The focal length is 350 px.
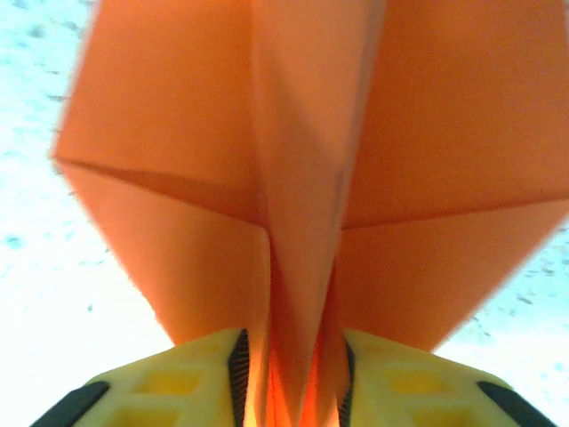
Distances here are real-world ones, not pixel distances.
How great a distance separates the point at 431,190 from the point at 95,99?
91 mm

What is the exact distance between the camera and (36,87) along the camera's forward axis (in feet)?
0.299

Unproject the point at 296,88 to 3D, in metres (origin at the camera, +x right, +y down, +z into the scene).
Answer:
(0.002, -0.030, 0.080)

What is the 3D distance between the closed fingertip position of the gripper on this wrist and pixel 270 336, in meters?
0.006

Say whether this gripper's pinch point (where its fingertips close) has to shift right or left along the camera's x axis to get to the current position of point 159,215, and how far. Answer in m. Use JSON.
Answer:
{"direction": "left", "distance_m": 0.034}

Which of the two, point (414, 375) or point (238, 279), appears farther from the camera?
point (238, 279)

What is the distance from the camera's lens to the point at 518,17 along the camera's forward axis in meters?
0.085

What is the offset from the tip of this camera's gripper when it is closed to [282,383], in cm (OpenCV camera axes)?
(-0.2, 1.1, 0.2)

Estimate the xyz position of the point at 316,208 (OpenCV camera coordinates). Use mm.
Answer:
(7, -2, 84)

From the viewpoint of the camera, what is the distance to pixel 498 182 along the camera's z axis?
0.300 feet

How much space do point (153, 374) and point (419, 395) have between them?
0.161 feet

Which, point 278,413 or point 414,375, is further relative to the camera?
point 278,413

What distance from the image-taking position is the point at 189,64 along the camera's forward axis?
0.087 m

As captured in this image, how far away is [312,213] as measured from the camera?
0.275ft

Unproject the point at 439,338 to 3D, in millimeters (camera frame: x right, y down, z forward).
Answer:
(42, 33, 95)

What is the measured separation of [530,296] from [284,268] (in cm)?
7.5

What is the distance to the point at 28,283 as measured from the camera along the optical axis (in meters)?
0.104

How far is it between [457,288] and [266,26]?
8.3 centimetres

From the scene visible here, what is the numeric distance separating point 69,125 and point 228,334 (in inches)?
2.70

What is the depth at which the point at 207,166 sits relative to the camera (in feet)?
0.296

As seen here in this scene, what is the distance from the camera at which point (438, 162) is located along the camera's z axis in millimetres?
90

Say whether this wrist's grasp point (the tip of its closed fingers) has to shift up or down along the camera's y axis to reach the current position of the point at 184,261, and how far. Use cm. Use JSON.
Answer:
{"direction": "up", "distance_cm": 2.3}

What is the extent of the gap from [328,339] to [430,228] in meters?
0.039

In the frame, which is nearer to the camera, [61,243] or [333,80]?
[333,80]

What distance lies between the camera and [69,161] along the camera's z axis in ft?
0.301
